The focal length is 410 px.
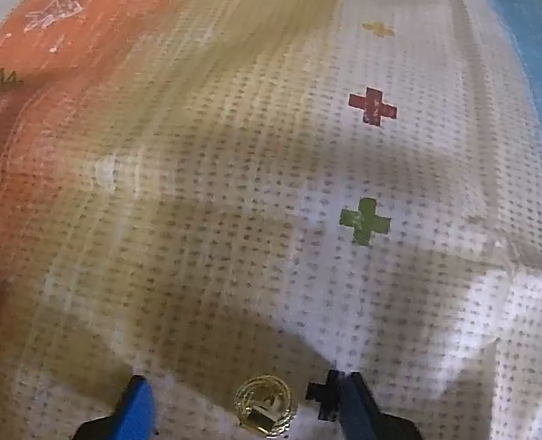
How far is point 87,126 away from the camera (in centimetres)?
15.7

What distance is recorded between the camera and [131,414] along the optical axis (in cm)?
8.8

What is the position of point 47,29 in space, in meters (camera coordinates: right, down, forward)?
(-0.127, -0.119, 0.199)

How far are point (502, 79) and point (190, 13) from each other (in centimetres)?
16.5

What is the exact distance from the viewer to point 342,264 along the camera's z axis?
12.8cm

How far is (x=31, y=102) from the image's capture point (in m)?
0.166

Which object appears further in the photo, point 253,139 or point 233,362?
point 253,139

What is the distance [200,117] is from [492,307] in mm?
125

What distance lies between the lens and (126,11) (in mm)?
203

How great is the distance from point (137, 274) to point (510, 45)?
238mm

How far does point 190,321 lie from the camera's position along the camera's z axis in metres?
0.120

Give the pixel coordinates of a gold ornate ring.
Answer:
[266,406]

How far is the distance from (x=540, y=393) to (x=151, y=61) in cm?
20.7

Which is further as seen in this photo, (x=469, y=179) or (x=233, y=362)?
(x=469, y=179)

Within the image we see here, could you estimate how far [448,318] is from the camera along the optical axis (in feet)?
0.387

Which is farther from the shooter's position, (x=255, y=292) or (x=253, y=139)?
(x=253, y=139)

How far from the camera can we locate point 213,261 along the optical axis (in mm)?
129

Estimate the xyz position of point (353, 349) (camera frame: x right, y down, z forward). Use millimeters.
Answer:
(25, 38, 115)
